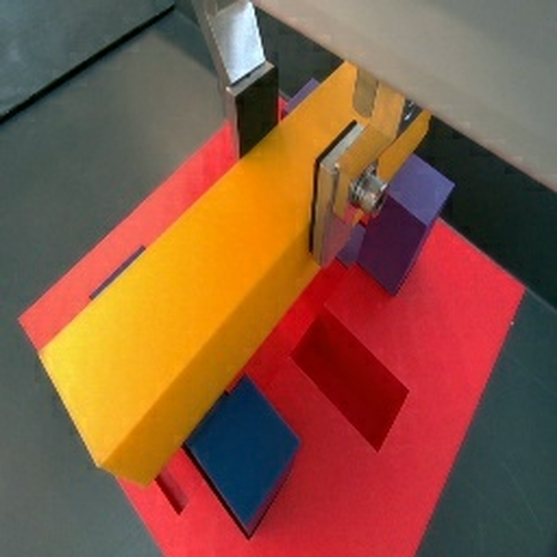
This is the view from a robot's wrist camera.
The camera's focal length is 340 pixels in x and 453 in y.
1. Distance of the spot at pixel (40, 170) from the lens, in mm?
Looks like 326mm.
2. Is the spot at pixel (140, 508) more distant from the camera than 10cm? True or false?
true
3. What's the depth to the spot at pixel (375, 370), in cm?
21.0cm.
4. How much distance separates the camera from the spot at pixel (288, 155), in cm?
Approximately 14.0cm.
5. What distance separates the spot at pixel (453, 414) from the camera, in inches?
7.4in, roughly.
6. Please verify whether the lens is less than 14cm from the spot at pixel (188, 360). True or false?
true
